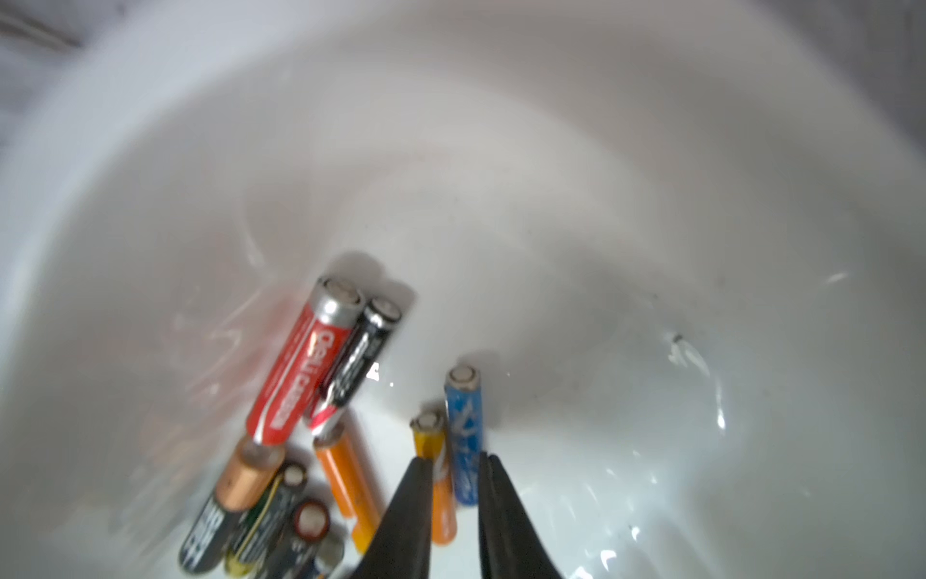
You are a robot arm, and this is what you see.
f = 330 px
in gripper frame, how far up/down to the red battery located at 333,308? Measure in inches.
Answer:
Go 1.8 inches up.
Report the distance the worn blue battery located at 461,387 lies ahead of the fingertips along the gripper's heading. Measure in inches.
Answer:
0.4 inches more.
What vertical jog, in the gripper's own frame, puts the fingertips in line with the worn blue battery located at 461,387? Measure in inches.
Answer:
The gripper should go 0.8 inches up.
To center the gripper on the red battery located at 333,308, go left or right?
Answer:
It's left for the red battery located at 333,308.
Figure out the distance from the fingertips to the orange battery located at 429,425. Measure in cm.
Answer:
Looks like 1.5 centimeters.
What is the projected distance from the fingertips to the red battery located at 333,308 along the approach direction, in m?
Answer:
0.011 meters ahead.
